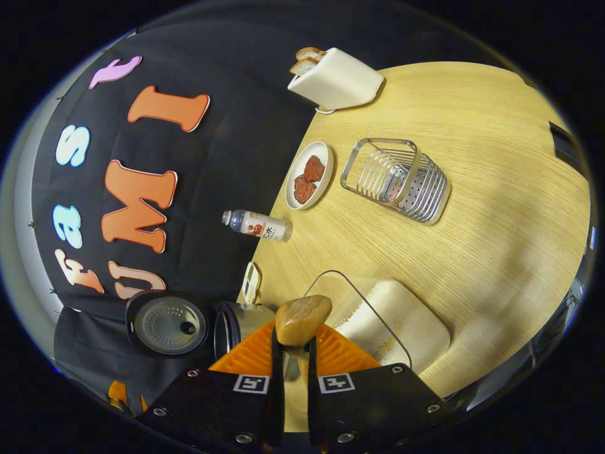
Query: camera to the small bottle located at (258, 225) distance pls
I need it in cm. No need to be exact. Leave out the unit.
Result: 50
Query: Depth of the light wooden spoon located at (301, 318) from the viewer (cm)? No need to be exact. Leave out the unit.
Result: 10
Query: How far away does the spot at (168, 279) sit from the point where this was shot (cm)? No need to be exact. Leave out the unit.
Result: 74
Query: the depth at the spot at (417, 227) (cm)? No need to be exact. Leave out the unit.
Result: 24
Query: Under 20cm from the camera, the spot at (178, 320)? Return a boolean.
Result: false
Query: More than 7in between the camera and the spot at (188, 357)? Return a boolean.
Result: true
